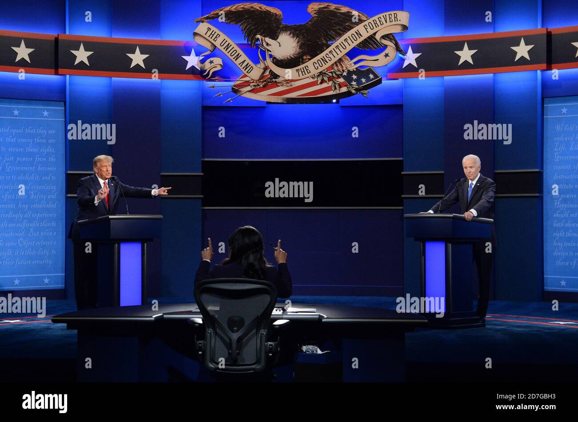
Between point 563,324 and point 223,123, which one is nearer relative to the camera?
point 563,324

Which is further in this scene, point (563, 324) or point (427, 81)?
point (427, 81)

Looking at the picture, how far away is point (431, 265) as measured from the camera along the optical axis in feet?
18.2

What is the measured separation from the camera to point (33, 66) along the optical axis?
24.9 ft

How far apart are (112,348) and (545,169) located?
603 cm

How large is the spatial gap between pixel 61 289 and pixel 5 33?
10.4 feet

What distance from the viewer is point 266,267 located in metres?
3.46

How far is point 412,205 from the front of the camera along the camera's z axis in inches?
311

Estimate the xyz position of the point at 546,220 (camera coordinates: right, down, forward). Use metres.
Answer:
(3.16, 0.12, 7.68)

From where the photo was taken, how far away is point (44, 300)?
23.3ft

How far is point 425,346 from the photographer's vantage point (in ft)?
15.3

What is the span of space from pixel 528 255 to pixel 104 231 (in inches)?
200

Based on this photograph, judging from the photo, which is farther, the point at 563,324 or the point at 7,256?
the point at 7,256

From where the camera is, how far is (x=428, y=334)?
524 centimetres

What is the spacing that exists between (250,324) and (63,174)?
555cm

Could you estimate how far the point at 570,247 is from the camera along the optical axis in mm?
7547

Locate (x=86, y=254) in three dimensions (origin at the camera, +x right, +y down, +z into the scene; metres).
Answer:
(-1.83, 0.40, 5.67)

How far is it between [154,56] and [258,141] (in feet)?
5.57

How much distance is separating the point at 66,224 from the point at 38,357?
12.4ft

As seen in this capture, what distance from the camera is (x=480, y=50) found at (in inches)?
302

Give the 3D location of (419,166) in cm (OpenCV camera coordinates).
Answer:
(164, -56, 789)
